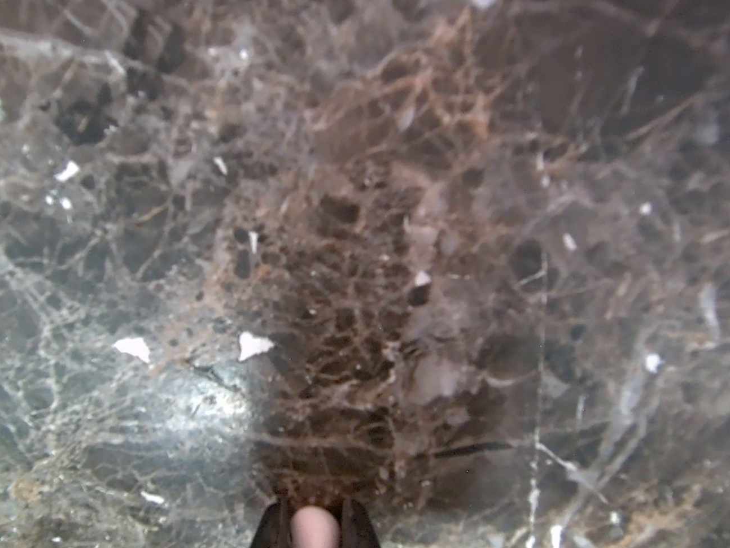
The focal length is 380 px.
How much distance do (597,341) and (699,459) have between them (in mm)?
36

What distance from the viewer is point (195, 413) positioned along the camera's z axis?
84 millimetres

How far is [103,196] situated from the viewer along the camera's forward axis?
7.2 cm

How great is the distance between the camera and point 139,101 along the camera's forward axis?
0.227 feet

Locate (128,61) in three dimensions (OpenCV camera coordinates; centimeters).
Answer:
(-4.4, -3.7, 6.8)

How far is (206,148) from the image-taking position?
0.072m

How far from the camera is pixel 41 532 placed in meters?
0.090

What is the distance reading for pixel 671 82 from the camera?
74 mm

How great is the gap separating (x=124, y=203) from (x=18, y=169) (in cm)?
2.3

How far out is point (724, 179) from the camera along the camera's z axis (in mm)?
78

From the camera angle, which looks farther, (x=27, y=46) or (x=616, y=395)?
(x=616, y=395)

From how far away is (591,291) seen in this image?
8.2 cm

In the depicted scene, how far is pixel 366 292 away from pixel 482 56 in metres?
0.044

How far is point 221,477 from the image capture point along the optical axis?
0.088 m

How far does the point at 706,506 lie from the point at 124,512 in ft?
0.464

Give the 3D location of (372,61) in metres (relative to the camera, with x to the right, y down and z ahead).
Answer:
(0.001, -0.035, 0.070)

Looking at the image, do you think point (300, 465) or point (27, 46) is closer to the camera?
point (27, 46)

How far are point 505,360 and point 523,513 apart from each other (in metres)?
0.039

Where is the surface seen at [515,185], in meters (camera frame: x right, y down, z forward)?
(0.027, -0.015, 0.076)

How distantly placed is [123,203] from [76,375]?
4.2 centimetres
